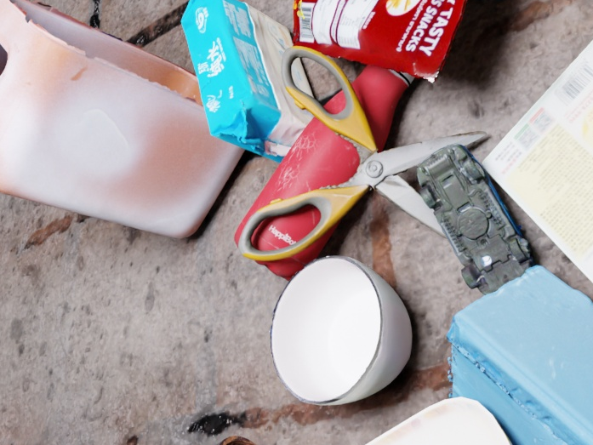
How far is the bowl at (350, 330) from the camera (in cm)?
62.8
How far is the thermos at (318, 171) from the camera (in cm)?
69.6
